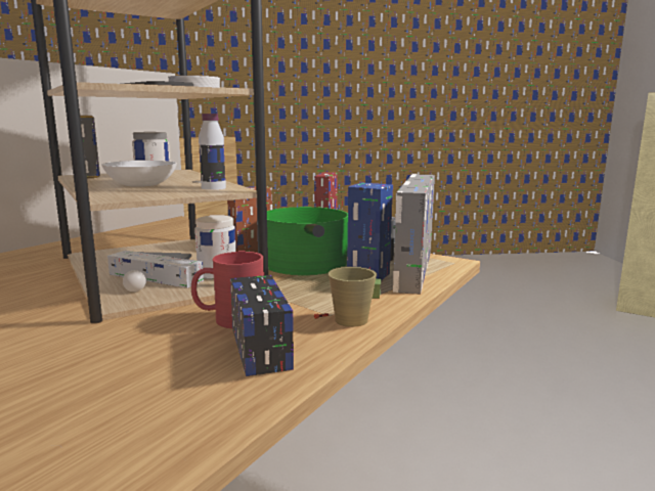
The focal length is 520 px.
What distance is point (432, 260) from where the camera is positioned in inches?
48.66

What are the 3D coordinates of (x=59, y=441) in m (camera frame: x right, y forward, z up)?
(-0.281, 0.557, -0.207)

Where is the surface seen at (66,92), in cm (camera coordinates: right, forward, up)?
(-38.2, 77.3, 22.4)

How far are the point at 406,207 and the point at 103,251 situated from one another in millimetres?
756

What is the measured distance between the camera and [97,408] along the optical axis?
2.025ft

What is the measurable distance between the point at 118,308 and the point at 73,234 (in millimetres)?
653

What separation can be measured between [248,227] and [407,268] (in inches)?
16.86

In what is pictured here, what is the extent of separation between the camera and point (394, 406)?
2.307 metres

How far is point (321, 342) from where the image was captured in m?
0.793

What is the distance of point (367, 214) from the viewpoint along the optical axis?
1041 millimetres

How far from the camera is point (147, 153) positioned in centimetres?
113.3

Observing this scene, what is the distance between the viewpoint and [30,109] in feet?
4.279

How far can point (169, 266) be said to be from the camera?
1011 millimetres

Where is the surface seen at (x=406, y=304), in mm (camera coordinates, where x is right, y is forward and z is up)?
(146, 950, -108)

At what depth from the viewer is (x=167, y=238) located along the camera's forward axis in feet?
4.726

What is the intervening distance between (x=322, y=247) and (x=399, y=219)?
205 mm

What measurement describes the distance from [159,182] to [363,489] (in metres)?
1.314

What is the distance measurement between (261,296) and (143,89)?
15.23 inches
